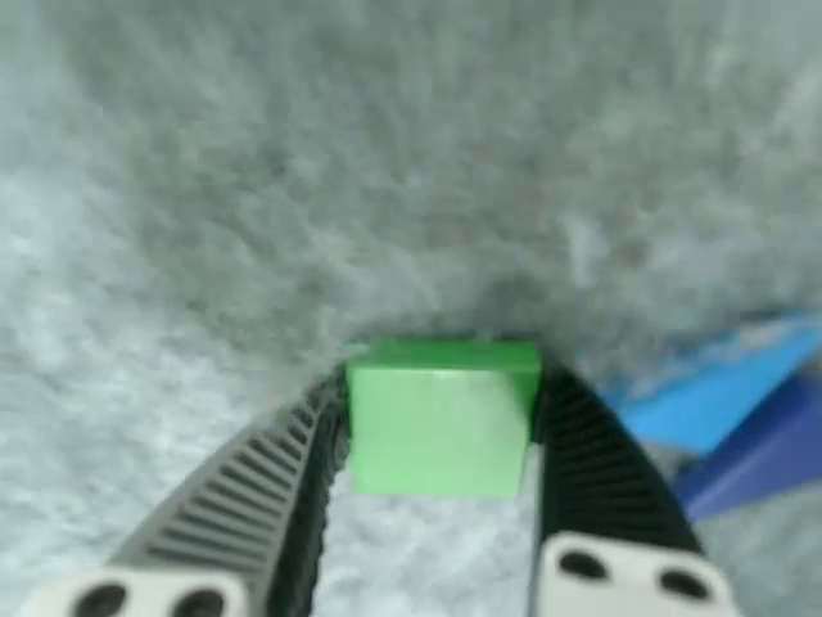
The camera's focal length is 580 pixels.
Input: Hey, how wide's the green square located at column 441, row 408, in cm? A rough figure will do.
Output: Maybe 3 cm.
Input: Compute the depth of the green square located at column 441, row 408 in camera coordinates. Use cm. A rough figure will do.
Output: 11 cm, roughly.
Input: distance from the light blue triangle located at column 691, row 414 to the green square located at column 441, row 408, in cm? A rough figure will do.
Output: ~5 cm
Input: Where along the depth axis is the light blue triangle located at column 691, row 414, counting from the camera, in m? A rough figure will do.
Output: The camera is 0.11 m from the light blue triangle located at column 691, row 414.
